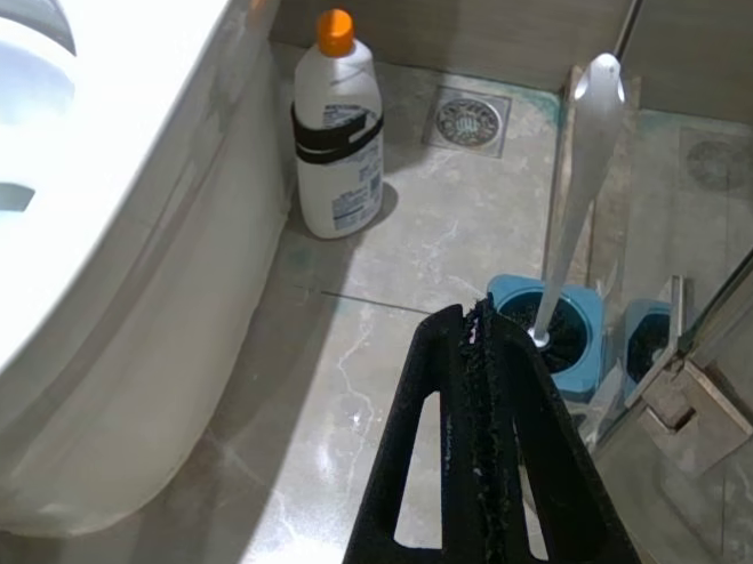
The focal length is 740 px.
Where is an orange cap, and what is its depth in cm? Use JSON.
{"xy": [335, 22], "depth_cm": 60.9}
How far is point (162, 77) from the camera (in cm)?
39.4
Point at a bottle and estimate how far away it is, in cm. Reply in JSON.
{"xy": [335, 88], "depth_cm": 63.4}
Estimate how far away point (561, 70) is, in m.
0.89
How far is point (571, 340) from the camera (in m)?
0.59
